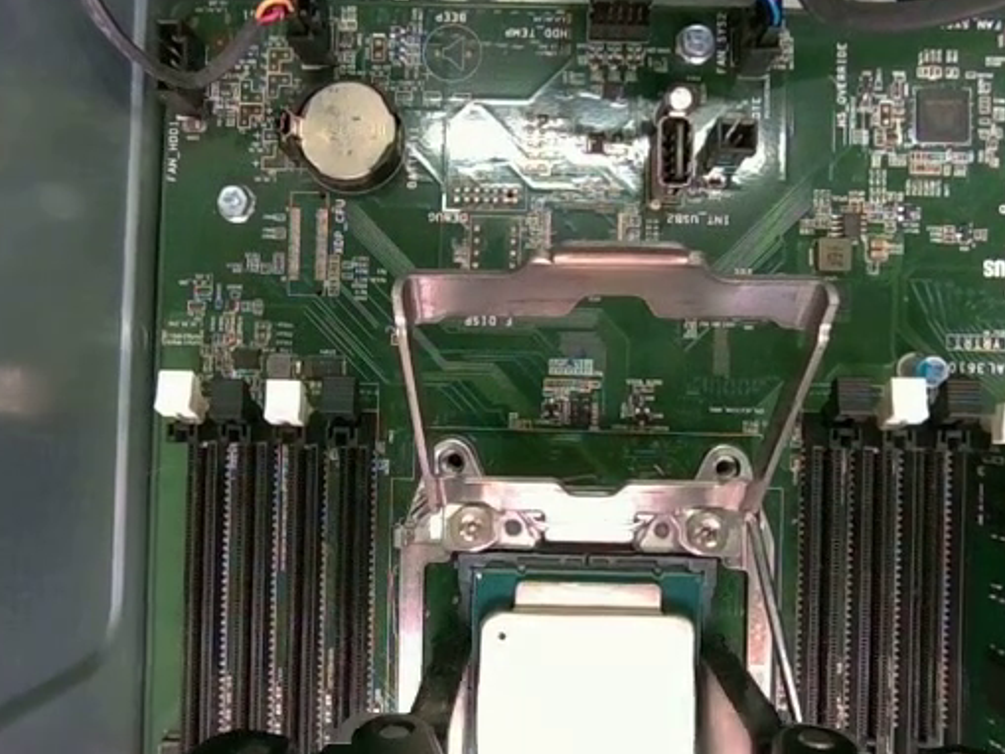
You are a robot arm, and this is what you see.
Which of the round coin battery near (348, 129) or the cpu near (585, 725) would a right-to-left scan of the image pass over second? The round coin battery
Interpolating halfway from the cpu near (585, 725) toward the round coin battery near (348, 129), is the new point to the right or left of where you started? Left
